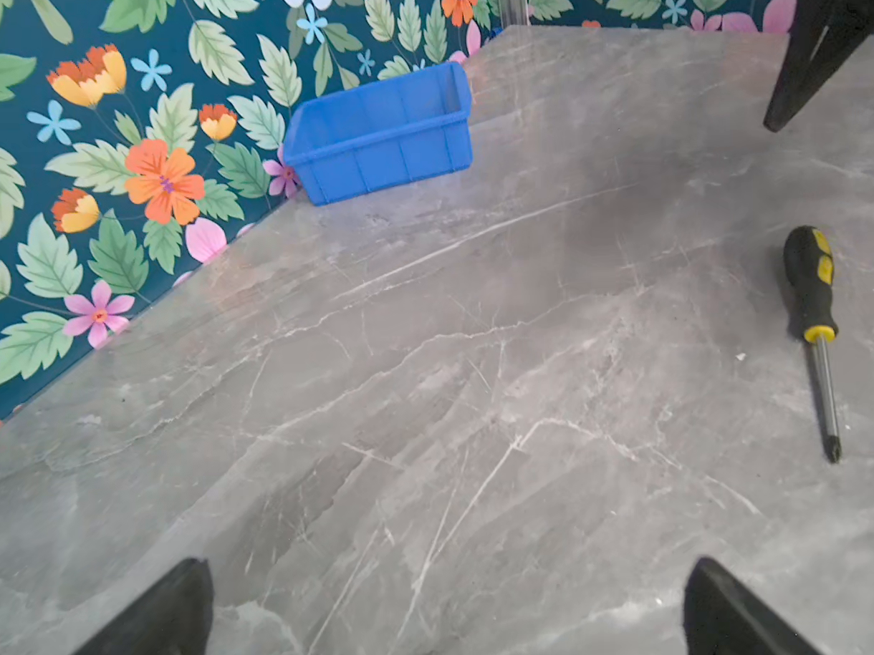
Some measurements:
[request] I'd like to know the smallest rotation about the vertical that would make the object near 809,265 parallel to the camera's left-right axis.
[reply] 74 deg
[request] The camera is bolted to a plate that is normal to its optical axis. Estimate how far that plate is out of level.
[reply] 46 deg
